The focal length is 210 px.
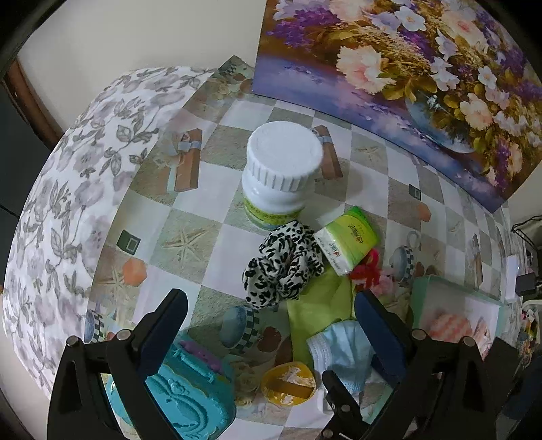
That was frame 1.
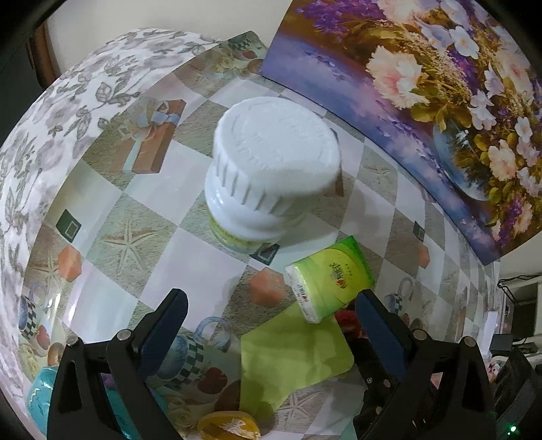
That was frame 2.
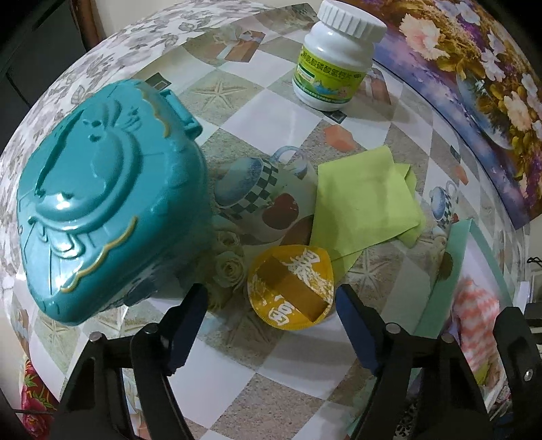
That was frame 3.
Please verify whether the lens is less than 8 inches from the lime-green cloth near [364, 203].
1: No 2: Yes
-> 2
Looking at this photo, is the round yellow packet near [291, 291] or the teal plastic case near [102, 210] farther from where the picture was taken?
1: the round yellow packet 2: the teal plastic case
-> 1
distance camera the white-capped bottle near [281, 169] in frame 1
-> 5 inches
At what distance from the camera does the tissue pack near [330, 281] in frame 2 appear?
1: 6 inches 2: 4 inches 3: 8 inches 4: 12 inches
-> 1
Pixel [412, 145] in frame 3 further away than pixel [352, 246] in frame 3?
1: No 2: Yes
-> 2
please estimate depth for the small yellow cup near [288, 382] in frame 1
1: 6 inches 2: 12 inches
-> 1
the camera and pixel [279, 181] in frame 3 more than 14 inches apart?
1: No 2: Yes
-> 1
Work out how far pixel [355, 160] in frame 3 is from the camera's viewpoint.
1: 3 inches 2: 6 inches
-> 2
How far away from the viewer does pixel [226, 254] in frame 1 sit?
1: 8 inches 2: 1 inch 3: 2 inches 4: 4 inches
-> 1
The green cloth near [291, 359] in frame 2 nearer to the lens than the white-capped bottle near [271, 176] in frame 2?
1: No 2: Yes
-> 1
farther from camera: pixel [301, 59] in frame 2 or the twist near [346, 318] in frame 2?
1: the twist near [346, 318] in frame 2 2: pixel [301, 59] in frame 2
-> 2
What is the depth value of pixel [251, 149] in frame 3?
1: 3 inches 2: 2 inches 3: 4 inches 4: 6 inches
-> 4
